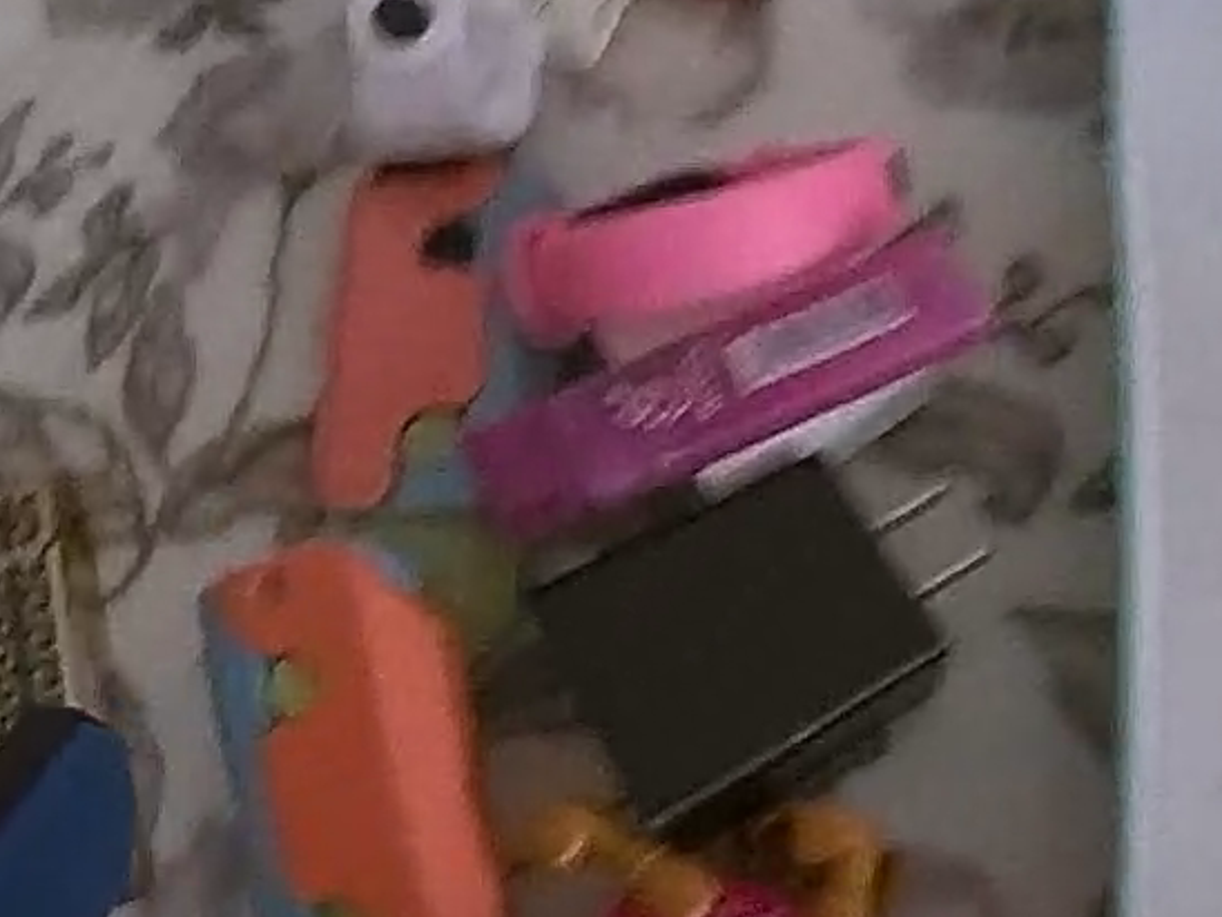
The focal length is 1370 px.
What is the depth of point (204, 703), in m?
0.227
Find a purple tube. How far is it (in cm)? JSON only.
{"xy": [832, 340], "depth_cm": 20.3}
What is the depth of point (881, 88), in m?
0.271
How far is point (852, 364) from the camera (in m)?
0.202
